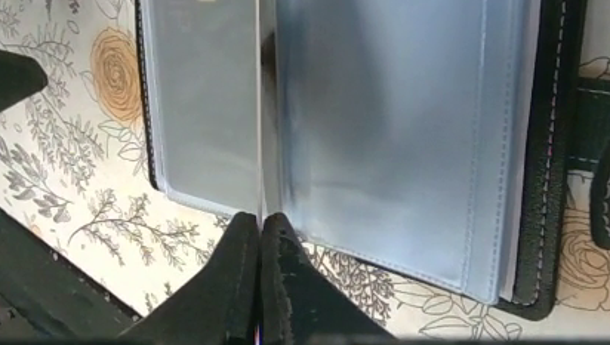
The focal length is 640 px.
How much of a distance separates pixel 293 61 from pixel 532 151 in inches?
2.87

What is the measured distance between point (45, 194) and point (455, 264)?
24.3 cm

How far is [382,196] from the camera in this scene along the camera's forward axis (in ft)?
0.587

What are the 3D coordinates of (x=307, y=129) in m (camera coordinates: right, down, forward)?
(0.000, -0.013, 0.192)

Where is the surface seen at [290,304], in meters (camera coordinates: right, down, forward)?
(-0.002, 0.018, 0.090)

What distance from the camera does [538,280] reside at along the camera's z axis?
0.161m

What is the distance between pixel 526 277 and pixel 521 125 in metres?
0.039

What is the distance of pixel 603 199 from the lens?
118 mm

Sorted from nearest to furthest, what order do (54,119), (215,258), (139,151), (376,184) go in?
(215,258) → (376,184) → (139,151) → (54,119)

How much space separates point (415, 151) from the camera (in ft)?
0.554

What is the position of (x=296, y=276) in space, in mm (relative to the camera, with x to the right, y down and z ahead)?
(-1, 16, 102)

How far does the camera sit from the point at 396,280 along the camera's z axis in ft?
0.645

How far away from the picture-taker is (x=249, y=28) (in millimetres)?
191

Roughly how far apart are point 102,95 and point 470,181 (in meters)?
0.174

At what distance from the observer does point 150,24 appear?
21.9 centimetres

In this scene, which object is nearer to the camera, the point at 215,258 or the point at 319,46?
the point at 215,258

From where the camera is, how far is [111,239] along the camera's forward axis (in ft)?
0.988

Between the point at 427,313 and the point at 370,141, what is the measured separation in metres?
0.056

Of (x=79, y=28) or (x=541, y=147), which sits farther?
(x=79, y=28)

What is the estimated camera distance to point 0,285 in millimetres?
404

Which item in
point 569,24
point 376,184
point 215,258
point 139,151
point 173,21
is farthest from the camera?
point 139,151

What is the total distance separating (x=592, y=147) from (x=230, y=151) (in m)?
0.109
